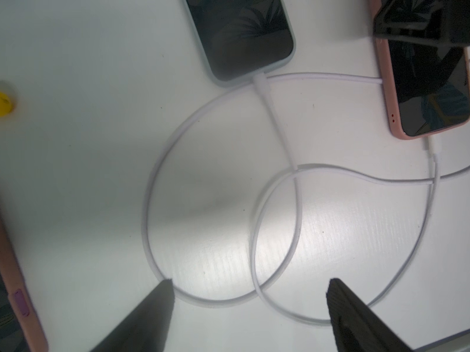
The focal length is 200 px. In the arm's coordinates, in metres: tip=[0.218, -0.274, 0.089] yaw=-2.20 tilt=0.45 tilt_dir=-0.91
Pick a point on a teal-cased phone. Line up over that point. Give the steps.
Teal-cased phone: at (240, 37)
Spot straight below the gripper: (237, 233)
Error right in the image ≈ 0.003 m
Error up in the image ≈ 0.149 m
Image right, in the arm's axes = (cos(yaw), sin(yaw)) = (cos(-2.20), sin(-2.20)) = (-0.589, -0.808)
Image up, in the arm's axes = (-sin(yaw), cos(yaw)) = (0.808, -0.589)
Move = error right * image right + error up * image up = 0.003 * (-0.589, -0.808) + 0.149 * (0.808, -0.589) = (0.119, -0.090) m
Target = tip + move = (0.218, -0.274) + (0.119, -0.090) = (0.337, -0.364) m
Length of the move = sqrt(0.119^2 + (-0.090)^2) = 0.149 m
Lined up already (within 0.02 m)? 0.149 >= 0.02, so no
